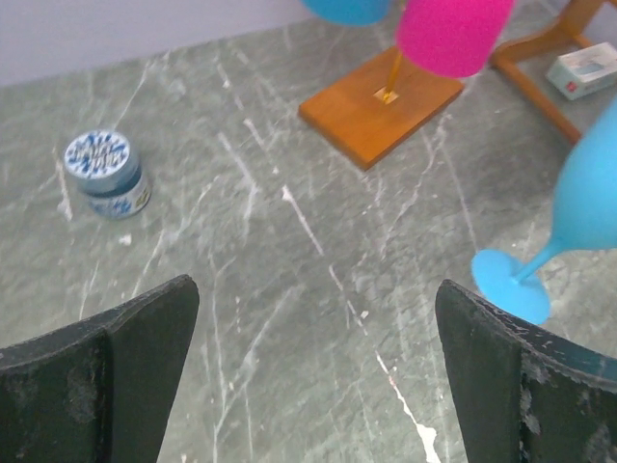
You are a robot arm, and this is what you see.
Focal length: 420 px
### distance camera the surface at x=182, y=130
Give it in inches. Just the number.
20.5

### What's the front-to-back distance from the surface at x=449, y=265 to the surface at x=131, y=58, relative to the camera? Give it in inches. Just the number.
4.8

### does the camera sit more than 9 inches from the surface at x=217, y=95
yes

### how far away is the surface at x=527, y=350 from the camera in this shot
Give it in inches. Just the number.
3.1

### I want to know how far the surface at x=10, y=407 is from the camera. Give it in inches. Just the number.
2.6

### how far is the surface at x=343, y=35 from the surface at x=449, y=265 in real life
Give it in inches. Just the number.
15.7

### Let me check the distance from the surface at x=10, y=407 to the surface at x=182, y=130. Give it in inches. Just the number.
19.4

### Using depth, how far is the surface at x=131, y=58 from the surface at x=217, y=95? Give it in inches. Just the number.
5.3

